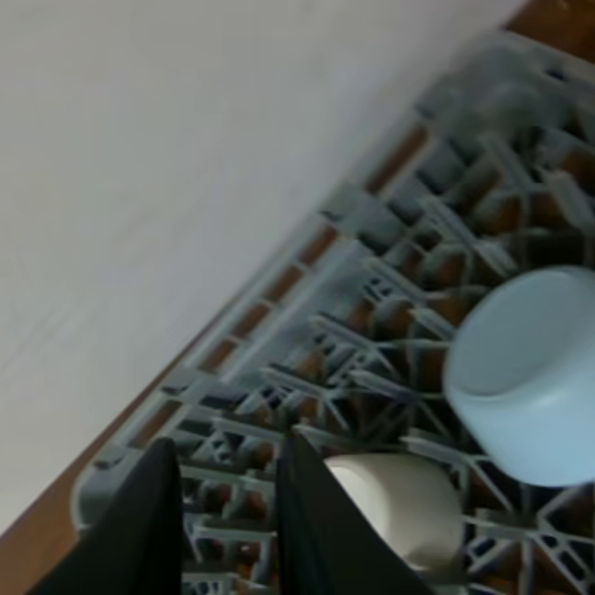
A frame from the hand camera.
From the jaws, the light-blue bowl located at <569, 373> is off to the right as seen in the photo.
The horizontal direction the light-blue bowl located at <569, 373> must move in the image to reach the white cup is left.
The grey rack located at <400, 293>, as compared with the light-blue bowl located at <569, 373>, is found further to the left in the image.
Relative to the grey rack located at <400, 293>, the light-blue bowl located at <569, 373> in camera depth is closer.
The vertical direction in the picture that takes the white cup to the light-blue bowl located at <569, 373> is up.
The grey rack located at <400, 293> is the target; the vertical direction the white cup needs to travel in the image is up.
